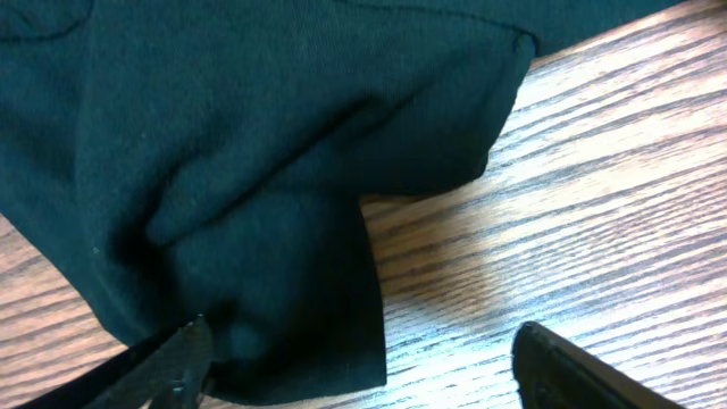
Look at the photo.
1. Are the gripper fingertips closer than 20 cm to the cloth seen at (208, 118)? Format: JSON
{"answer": true}
